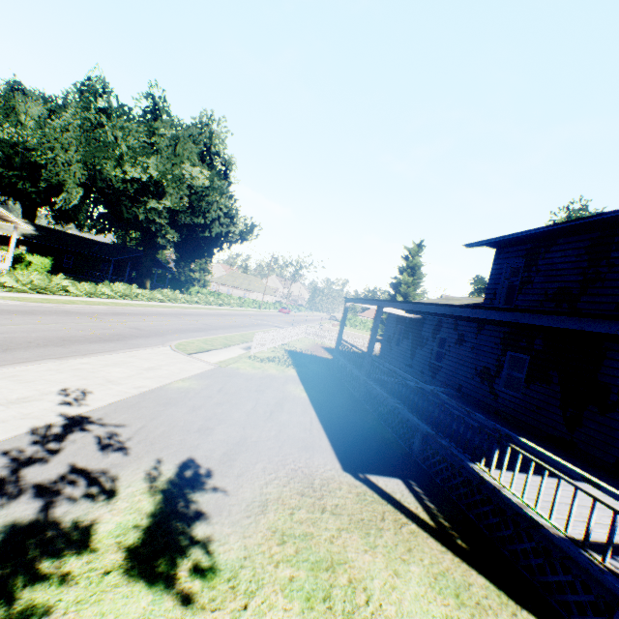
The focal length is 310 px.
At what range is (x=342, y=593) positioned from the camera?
403 cm

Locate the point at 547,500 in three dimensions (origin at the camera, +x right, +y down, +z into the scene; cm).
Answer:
(454, 364, 589)

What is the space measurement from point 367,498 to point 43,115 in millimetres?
69670

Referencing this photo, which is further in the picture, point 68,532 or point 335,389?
point 335,389

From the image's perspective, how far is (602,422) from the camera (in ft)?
28.8

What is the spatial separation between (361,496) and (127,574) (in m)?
4.19

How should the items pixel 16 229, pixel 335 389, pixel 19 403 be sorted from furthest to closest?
pixel 16 229 → pixel 335 389 → pixel 19 403

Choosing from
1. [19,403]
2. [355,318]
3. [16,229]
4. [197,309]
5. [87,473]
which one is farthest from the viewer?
[355,318]

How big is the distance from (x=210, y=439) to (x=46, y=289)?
2187 cm

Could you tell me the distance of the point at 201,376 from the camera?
11.6 m

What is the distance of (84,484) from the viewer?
16.1 ft

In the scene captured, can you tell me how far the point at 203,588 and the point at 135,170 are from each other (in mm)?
31982

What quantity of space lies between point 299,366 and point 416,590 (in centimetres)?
1323

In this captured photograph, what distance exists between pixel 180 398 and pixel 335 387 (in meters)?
7.49

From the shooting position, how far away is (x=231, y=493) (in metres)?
5.46

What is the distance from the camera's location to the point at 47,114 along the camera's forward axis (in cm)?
4866

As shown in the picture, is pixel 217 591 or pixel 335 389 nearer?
pixel 217 591

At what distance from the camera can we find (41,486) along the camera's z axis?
4.66 m

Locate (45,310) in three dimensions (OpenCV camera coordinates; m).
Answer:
(-14.18, 0.08, 16.66)

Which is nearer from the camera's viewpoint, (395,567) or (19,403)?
(395,567)

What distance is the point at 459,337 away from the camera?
1547 cm

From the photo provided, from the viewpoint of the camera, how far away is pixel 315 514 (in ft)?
17.8

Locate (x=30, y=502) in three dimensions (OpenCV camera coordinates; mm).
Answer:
(-3899, 2696, 4324)
